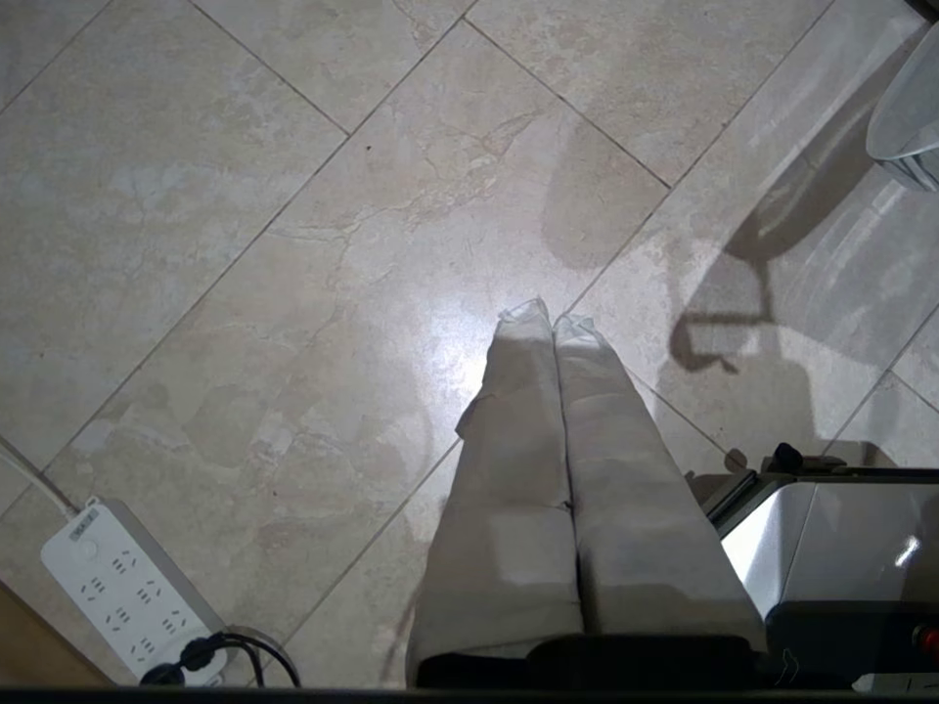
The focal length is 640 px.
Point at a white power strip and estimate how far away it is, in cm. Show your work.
Pixel: (124, 583)
Opposite edges: (72, 519), (180, 651)
Size in pixels = √((180 - 72)² + (651 - 519)²) = 171 px
Actual size ≈ 19.0 cm
Distance = focal length · actual size / size in pixels = 640 · 19.0 / 171 = 71.1 cm
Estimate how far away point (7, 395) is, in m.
0.732
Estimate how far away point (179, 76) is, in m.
0.763
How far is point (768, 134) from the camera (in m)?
0.773
